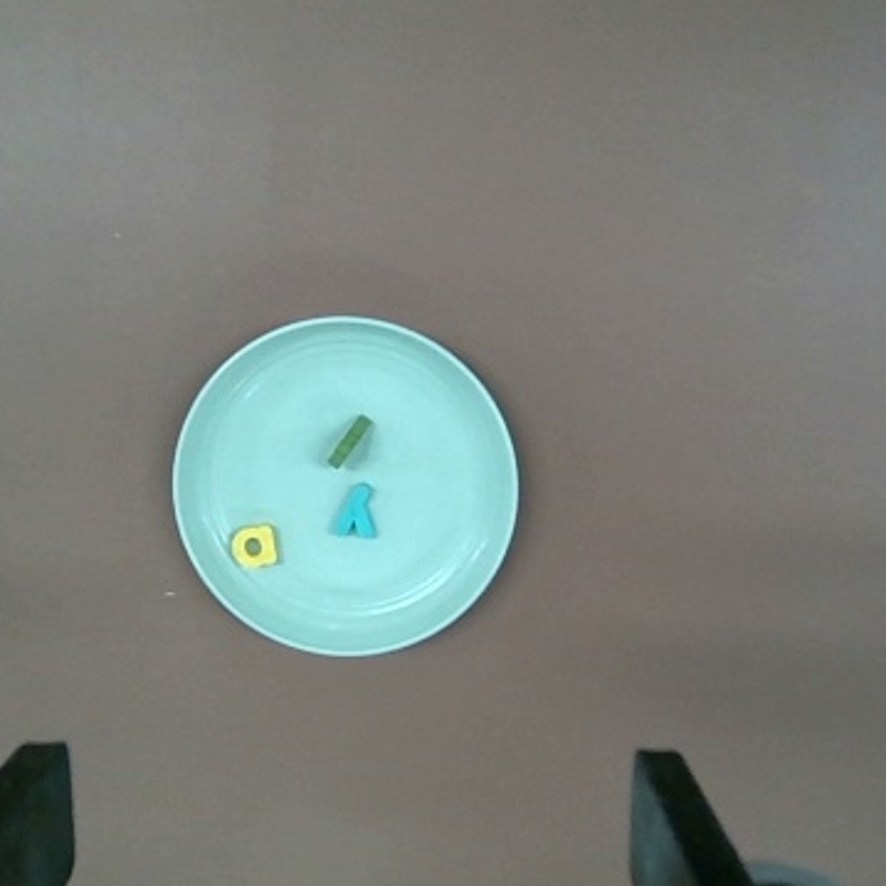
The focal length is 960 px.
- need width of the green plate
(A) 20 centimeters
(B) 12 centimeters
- A
